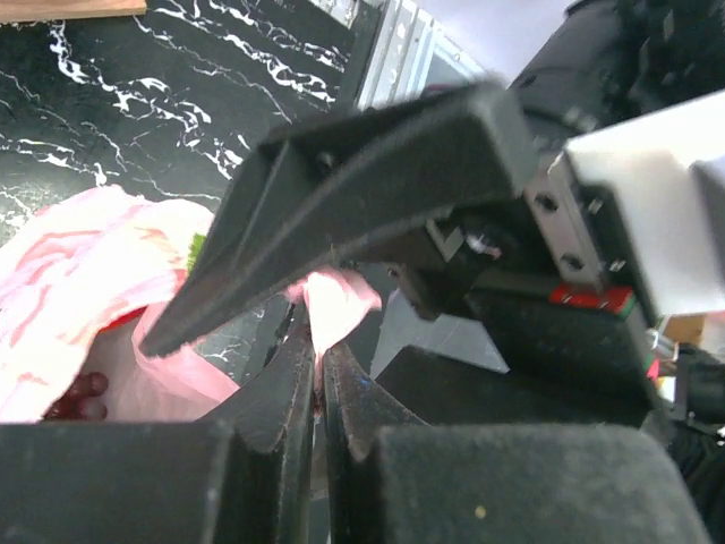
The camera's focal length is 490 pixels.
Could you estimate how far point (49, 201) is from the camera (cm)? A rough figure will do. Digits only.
42
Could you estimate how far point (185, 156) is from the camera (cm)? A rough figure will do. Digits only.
49
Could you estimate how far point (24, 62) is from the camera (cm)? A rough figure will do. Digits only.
42
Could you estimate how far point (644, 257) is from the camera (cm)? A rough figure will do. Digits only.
13
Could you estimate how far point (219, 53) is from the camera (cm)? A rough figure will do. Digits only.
53
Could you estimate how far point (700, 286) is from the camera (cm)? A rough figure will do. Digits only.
13
